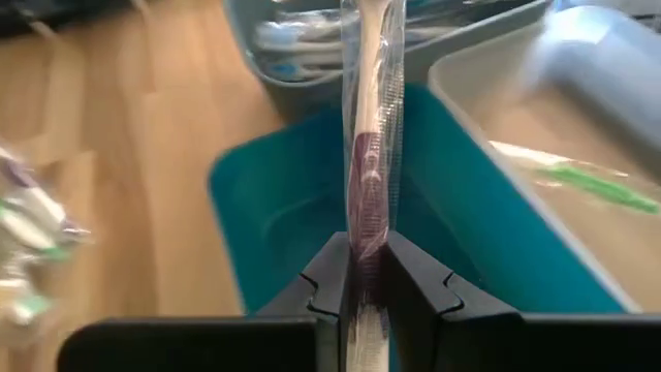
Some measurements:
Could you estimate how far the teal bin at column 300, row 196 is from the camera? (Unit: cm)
The depth is 22.0 cm.
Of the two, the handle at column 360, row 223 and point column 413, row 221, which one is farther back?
Point column 413, row 221 sits farther back.
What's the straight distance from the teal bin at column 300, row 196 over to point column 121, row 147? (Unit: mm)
It's about 167 mm.
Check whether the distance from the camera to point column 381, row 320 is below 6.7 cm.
No
